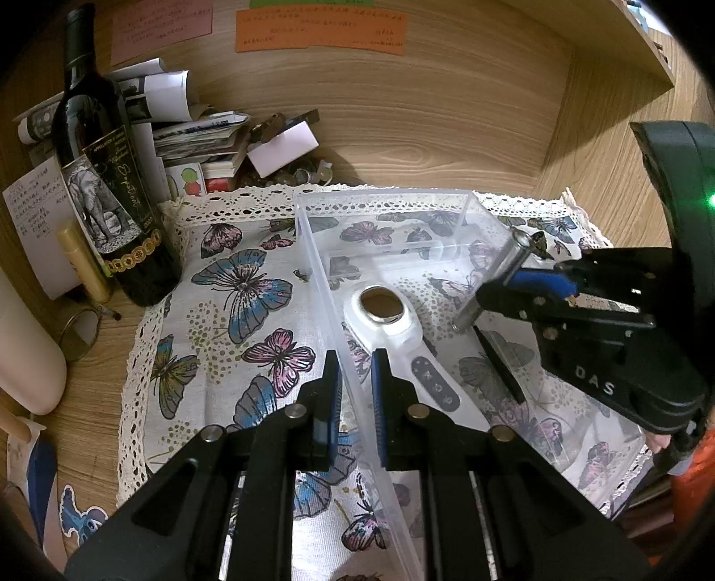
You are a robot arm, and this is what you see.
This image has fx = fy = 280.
Prompt: So how far away from us is the silver metal cylinder at (496, 277) in this picture in inches?
Response: Estimated at 5.9 in.

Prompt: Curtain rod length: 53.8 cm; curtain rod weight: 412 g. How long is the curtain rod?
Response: The curtain rod is 53.8 cm long.

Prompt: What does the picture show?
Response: A clear box holding a white device and a thin black stick sits on a butterfly-print cloth, with a black gripper holding a silver cylinder on the right and a dark bottle on the left.

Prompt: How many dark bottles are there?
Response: One dark bottle.

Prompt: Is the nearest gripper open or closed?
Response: The nearest gripper is open.

